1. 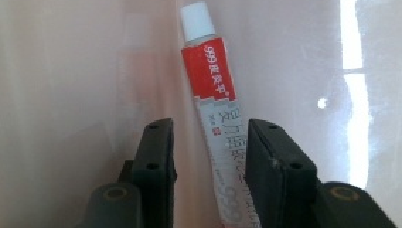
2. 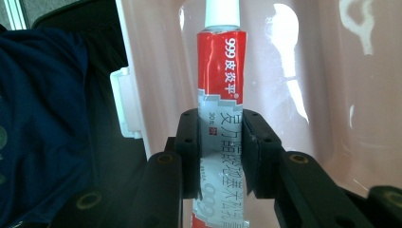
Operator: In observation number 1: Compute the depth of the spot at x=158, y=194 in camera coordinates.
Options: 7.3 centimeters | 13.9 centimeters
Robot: 7.3 centimeters
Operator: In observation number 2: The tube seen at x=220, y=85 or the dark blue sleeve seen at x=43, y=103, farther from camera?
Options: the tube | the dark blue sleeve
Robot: the dark blue sleeve
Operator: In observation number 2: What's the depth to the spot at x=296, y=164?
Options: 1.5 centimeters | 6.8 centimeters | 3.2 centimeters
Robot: 6.8 centimeters
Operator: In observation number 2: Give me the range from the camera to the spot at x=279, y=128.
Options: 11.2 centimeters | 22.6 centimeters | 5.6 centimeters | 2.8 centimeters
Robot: 22.6 centimeters
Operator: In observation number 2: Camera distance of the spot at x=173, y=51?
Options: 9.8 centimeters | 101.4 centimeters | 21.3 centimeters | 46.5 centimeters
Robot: 21.3 centimeters
